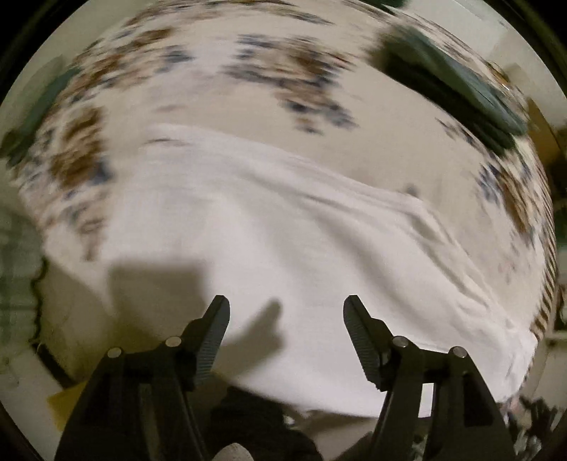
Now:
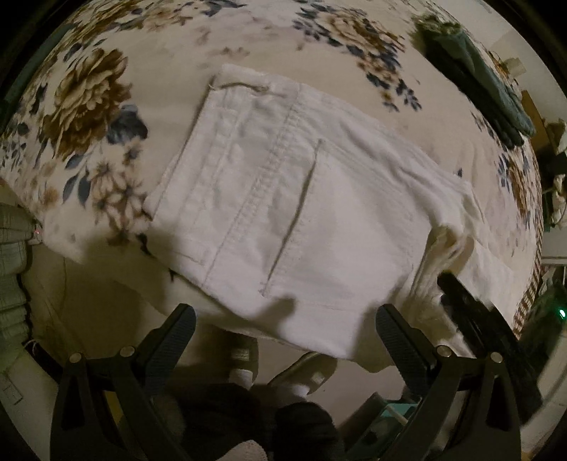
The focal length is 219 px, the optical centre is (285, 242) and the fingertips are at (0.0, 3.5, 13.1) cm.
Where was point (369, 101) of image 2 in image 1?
[285, 131]
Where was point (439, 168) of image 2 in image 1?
[365, 187]
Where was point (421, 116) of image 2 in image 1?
[356, 135]
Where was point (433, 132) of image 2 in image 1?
[371, 150]
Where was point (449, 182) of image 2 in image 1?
[382, 202]
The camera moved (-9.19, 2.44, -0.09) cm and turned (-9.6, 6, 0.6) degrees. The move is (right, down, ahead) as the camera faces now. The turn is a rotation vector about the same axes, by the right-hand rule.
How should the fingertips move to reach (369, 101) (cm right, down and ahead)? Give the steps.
Match in image 1: (285, 131)
Lens distortion: too large to triangulate
Depth by eye ≈ 18.4 cm
Right of the camera ≈ 8.9 cm
Down from the camera ≈ -14.8 cm
From the fingertips = (right, down, depth) - fingertips = (8.9, -14.8, 18.4) - (0.0, 3.5, 13.1) = (8.9, -18.3, 5.3) cm
Between the fingers? no
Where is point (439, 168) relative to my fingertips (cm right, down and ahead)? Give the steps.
Match in image 1: (365, 187)
Lens distortion: too large to triangulate
Depth by eye ≈ 20.4 cm
Right of the camera ≈ 18.5 cm
Down from the camera ≈ -8.9 cm
From the fingertips = (right, down, depth) - fingertips = (18.5, -8.9, 20.4) - (0.0, 3.5, 13.1) = (18.5, -12.4, 7.3) cm
Between the fingers? no
